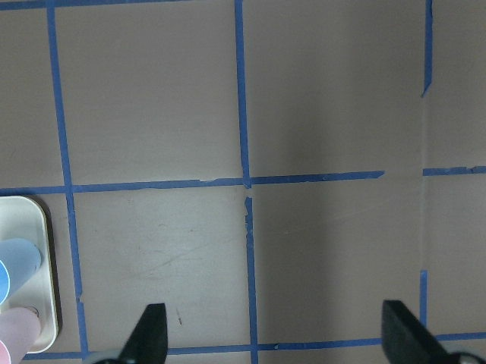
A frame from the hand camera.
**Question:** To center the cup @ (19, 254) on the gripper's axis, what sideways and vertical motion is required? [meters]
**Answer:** 0.294 meters left, then 0.062 meters down

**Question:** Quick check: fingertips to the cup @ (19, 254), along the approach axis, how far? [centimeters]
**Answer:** 26.7 centimeters

